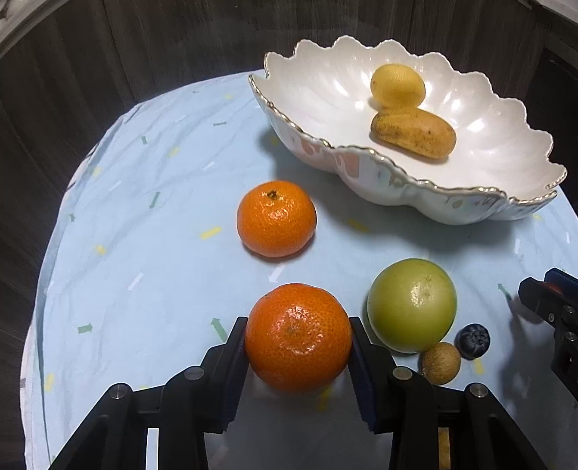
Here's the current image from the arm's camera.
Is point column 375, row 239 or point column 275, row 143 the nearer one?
Point column 375, row 239.

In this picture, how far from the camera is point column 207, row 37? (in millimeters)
388 millimeters.

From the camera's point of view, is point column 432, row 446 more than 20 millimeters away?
Yes.

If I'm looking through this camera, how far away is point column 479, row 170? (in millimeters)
202 millimeters.

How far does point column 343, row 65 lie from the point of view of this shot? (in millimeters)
265 millimeters.

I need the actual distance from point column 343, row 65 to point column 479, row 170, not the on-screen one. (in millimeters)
192 millimeters.

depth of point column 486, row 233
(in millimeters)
167 millimeters.

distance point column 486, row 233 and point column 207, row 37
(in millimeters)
538 millimeters.

